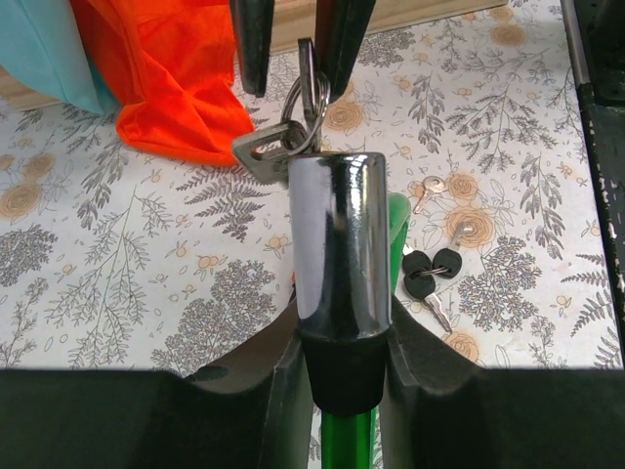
Estimate the true distance between the key located at 308,68 and the spot at pixel 402,52. Report lengths in inches. Format: JSON
Answer:
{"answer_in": 16.4}
How far away does the spot at pixel 402,52 sit from the point where this was shot (inches)? Format: JSON
Answer:
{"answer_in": 18.1}
Tell me the distance from the viewpoint to the spot at pixel 480,331. Report lengths in inches. Format: JSON
Answer:
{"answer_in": 11.8}
Estimate the distance from the camera to the key located at 308,68. Report lengths in inches. Format: JSON
Answer:
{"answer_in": 3.6}
Tell which is farther away: the spot at pixel 30,323 or the spot at pixel 330,314. Format: JSON
Answer:
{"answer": "spot at pixel 30,323"}
Depth to the spot at pixel 429,332, please. Report lengths in inches. Format: JSON
Answer:
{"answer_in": 3.8}
